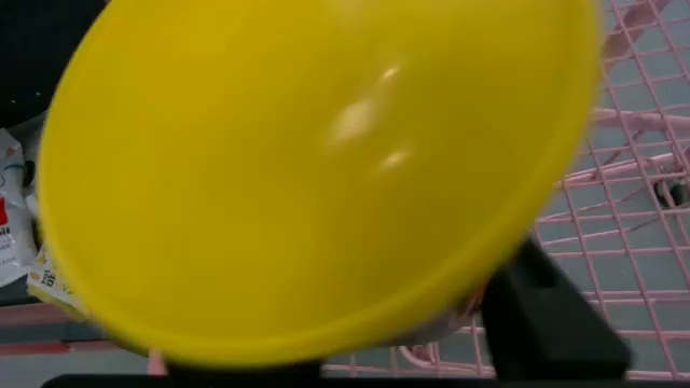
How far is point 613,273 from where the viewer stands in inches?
28.33

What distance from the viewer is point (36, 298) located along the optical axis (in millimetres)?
447

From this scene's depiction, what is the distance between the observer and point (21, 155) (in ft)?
1.58

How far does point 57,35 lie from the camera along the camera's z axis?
411mm

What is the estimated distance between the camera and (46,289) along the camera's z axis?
413 mm

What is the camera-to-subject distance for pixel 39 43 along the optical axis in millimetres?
422

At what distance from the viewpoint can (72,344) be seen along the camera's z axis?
0.95m

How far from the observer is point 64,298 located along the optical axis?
403 millimetres

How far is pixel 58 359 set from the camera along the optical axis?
1.01 m
